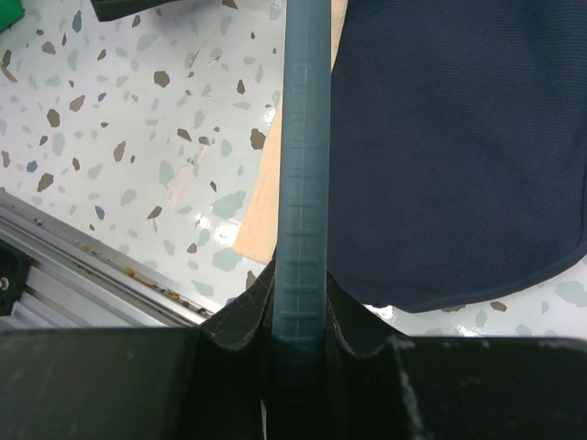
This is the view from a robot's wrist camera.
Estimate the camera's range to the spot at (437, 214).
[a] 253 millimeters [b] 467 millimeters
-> [a]
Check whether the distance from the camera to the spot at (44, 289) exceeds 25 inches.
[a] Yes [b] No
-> [b]
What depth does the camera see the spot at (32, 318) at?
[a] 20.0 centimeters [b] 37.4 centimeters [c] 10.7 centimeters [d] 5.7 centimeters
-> [b]
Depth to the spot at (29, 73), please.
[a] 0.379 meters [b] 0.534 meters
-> [a]
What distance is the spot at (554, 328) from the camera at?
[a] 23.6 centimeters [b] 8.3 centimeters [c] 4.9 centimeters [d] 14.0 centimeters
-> [a]
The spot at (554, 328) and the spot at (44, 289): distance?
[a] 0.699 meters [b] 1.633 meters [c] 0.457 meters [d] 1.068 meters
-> [c]
